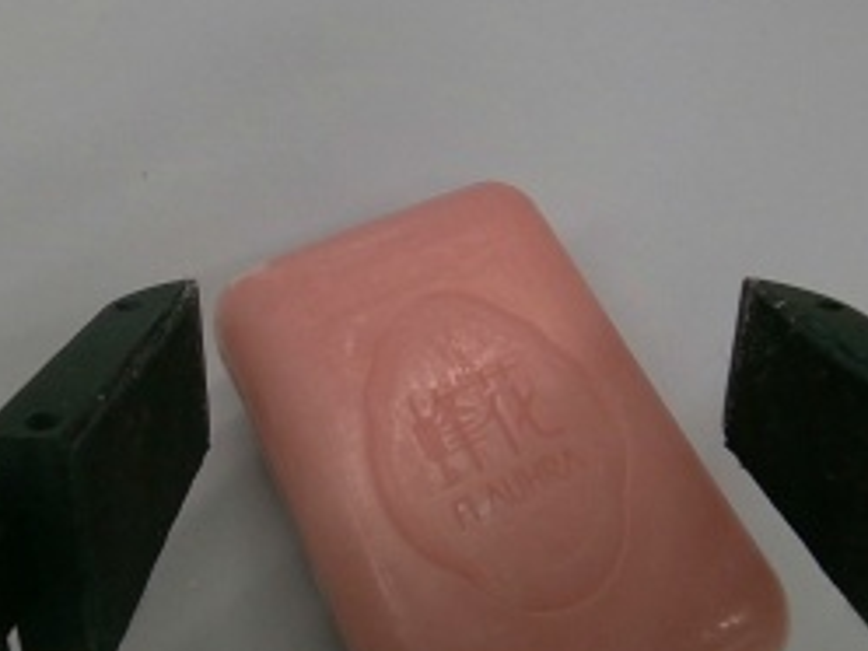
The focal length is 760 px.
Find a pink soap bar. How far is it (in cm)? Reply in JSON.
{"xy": [540, 568], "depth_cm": 9.1}
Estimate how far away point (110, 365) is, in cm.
7.6
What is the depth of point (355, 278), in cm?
10.8
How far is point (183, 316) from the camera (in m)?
0.094
